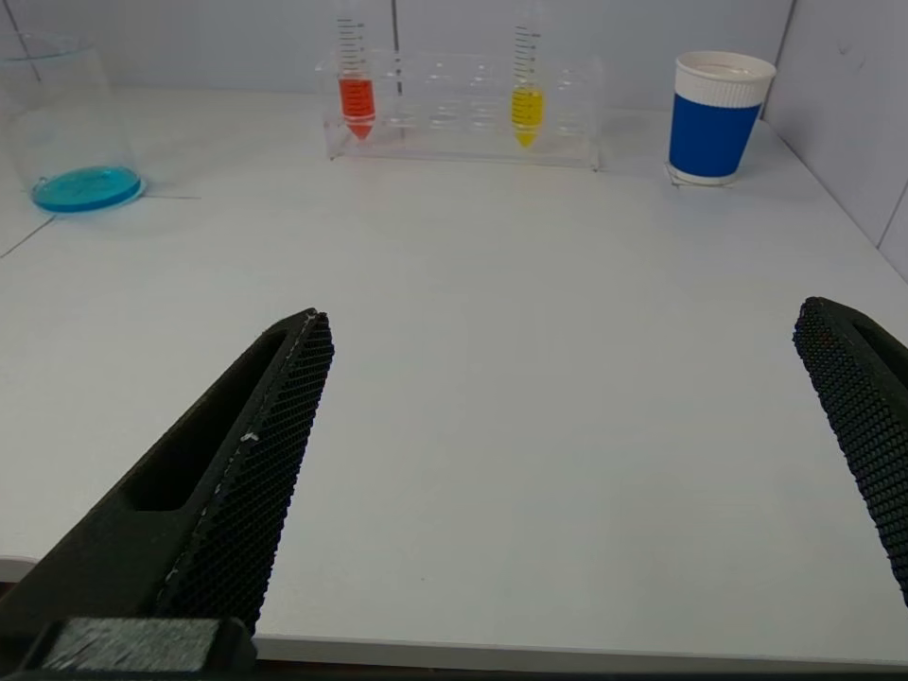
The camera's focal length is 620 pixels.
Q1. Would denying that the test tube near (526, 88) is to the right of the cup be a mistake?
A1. No.

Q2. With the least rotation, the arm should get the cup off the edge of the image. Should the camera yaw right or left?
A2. Left.

